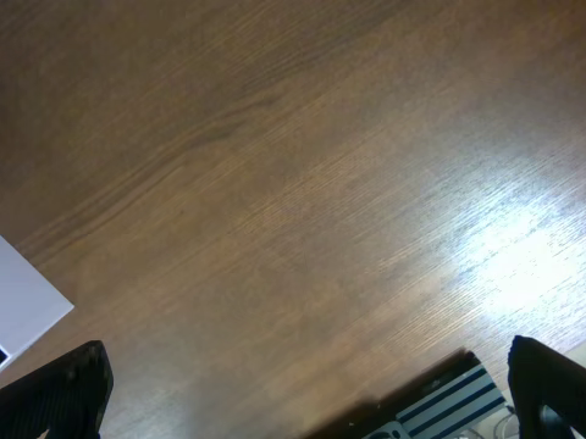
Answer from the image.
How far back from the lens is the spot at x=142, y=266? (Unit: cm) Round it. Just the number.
38

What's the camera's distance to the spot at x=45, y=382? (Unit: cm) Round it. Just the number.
7

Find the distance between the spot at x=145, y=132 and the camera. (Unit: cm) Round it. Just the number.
36

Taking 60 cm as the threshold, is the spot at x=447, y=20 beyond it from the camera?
No

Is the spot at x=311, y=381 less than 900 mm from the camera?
Yes

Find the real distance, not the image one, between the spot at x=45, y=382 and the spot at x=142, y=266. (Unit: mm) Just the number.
325

